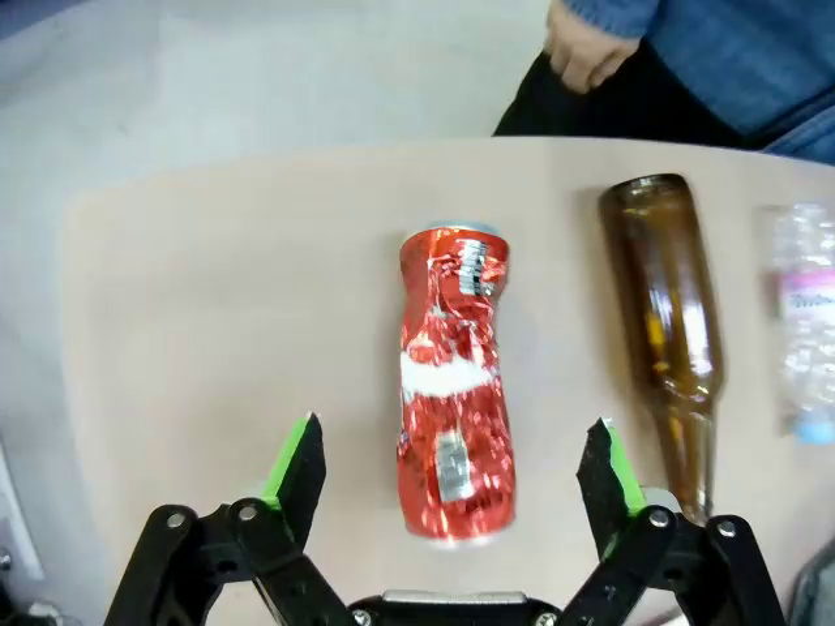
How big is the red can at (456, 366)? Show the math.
Real span ≈ 13.1 cm
Opposite edges: (456, 224), (456, 539)
Span in the image = 539 − 224 = 315 px
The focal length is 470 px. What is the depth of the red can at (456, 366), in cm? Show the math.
Depth = focal length × real span ÷ span in the image = 470 × 13.1 ÷ 315 = 19.5 cm
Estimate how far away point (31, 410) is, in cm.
91.7
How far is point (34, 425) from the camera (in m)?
0.91
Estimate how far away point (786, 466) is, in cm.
27.4
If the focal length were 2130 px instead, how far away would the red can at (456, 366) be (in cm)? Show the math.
Depth = focal length × real span ÷ span in the image = 2130 × 13.1 ÷ 315 = 88.6 cm
